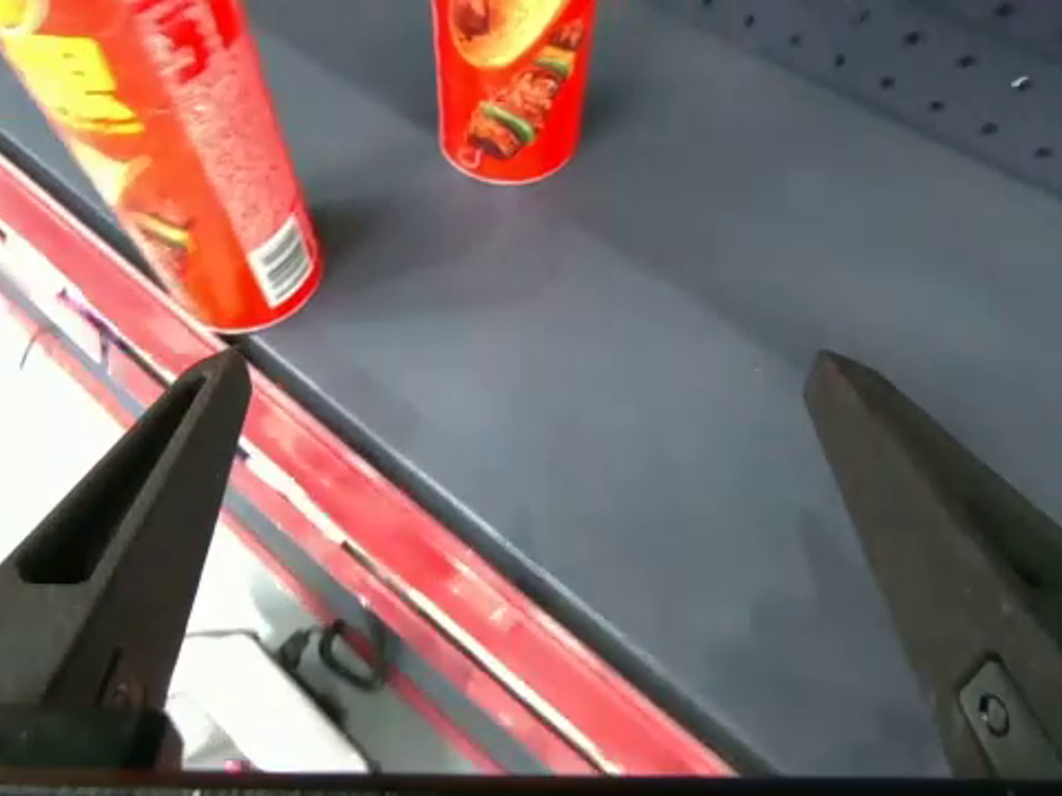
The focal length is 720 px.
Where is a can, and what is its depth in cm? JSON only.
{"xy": [140, 67], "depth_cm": 18.3}
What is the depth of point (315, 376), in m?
0.284
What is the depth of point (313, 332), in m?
0.293
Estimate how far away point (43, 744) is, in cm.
6.3
